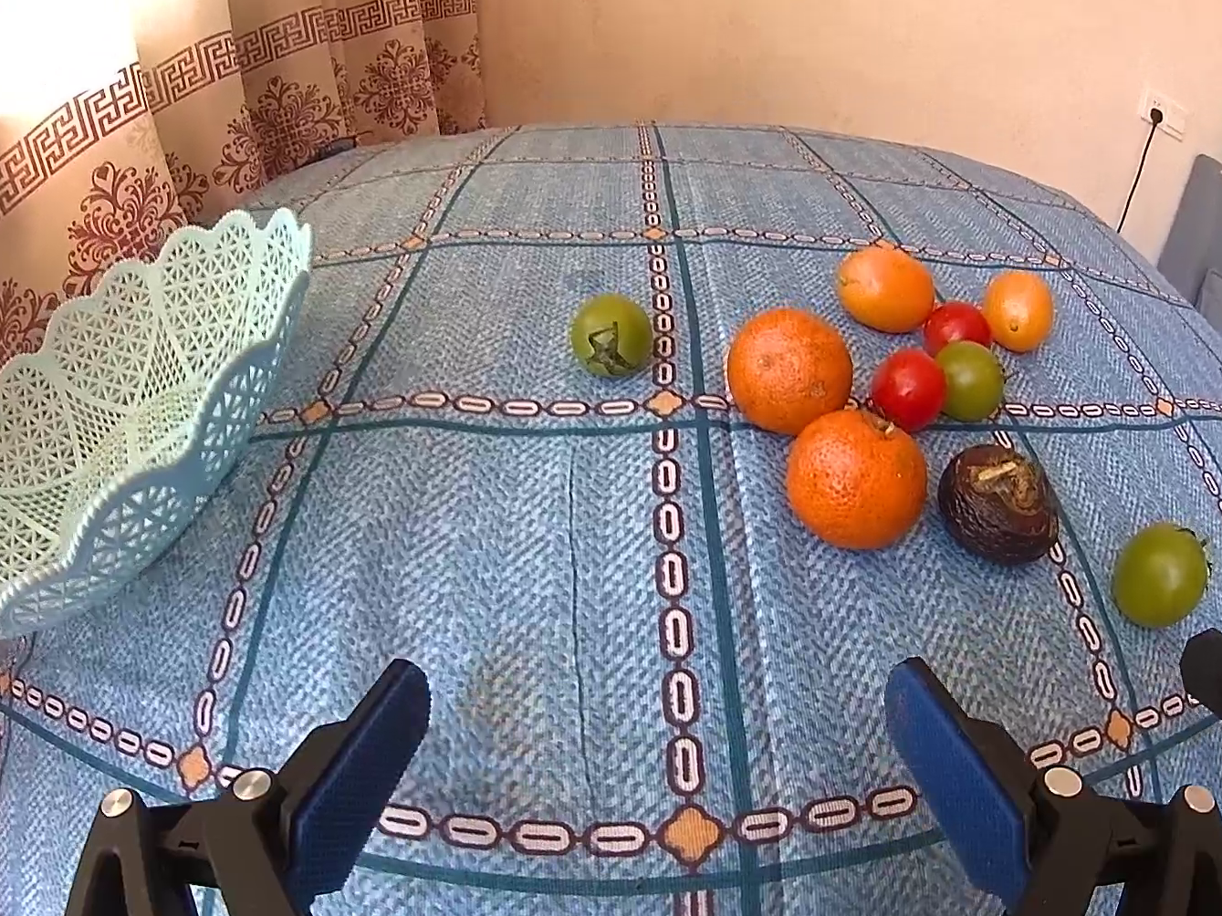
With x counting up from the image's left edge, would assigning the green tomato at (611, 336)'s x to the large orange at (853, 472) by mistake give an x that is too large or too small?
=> Too small
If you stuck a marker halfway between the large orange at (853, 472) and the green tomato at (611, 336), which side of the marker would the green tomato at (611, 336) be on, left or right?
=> Left
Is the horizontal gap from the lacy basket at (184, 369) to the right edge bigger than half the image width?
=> Yes
